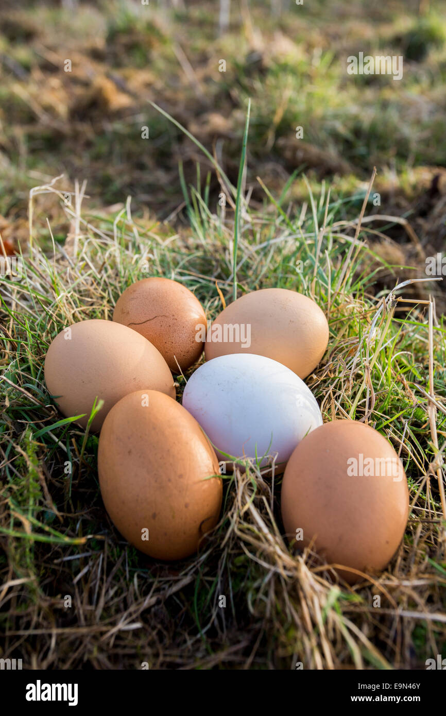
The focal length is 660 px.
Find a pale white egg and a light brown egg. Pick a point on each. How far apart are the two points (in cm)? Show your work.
Pale white egg: at (251, 406), depth ~ 23.5 cm
Light brown egg: at (157, 475), depth ~ 21.1 cm
Offset in the image plane ~ 3.7 cm
Depth offset = 23.5 - 21.1 = 2.4 cm
Distance = sqrt(offset in the image plane**2 + depth offset**2) = sqrt(3.7**2 + 2.4**2) = 4.4 cm
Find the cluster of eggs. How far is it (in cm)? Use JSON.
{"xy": [225, 424], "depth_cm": 23.5}
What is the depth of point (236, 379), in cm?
23.9
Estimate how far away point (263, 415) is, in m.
0.234
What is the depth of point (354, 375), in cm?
27.9
